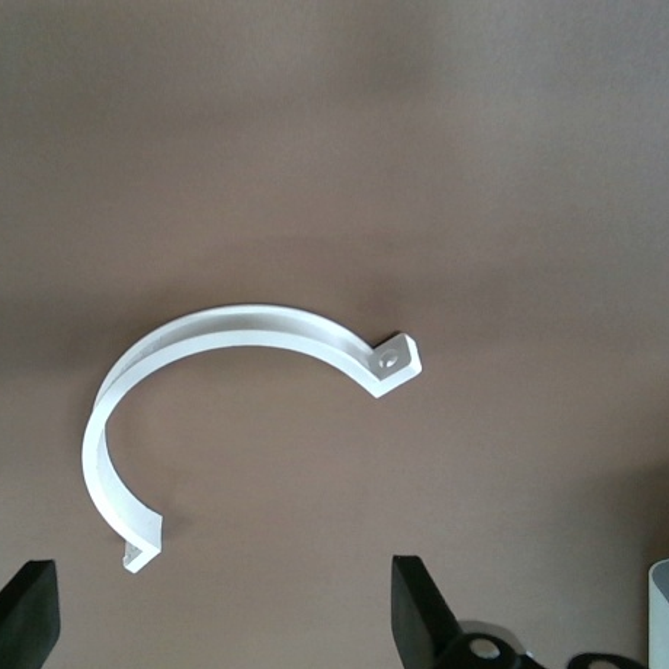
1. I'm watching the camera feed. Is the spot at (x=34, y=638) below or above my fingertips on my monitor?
Below.
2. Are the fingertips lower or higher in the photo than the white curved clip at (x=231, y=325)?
Lower.
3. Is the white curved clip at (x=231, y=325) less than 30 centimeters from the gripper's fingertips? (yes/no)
Yes.
